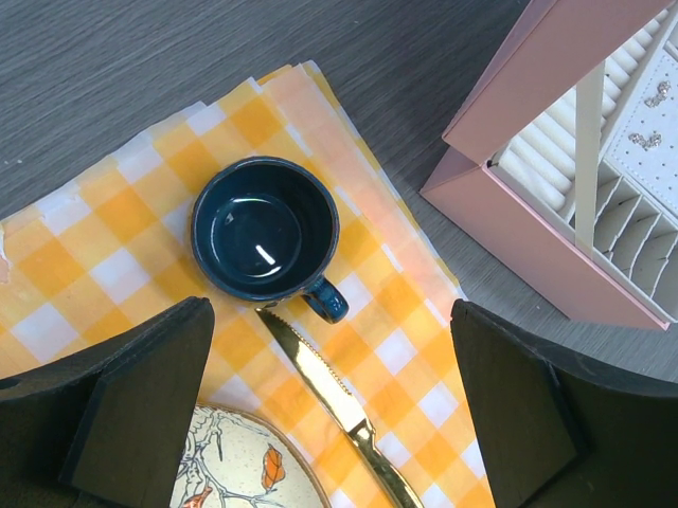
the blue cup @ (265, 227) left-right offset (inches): left by 1.7
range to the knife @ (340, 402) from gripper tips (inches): 6.0
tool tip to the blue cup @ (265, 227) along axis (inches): 4.1
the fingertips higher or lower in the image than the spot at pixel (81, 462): higher
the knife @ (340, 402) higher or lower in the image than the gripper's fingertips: lower
